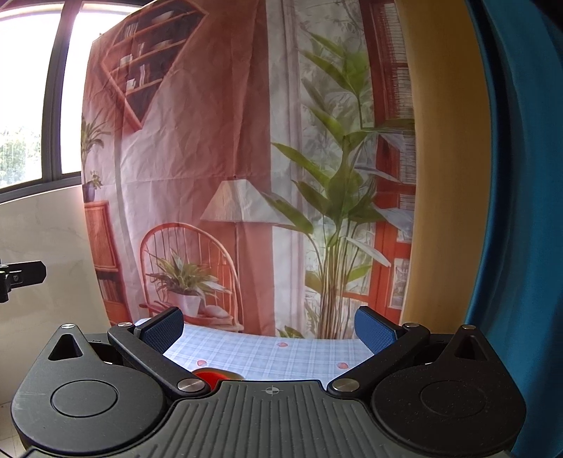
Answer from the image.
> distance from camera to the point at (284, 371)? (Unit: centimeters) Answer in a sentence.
The z-distance from the camera to the point at (284, 371) is 59.3 centimeters.
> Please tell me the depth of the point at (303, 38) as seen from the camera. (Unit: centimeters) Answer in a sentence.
In this image, the depth of the point at (303, 38) is roughly 56.4 centimeters.
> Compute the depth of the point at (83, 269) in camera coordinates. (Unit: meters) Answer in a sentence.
The range from the camera to the point at (83, 269) is 1.077 meters.
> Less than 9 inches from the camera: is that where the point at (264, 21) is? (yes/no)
No
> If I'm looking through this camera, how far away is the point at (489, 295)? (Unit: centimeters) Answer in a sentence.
The point at (489, 295) lies at roughly 54.9 centimeters from the camera.
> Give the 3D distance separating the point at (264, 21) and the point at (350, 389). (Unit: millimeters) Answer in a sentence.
The estimated distance from the point at (350, 389) to the point at (264, 21) is 868 millimeters.
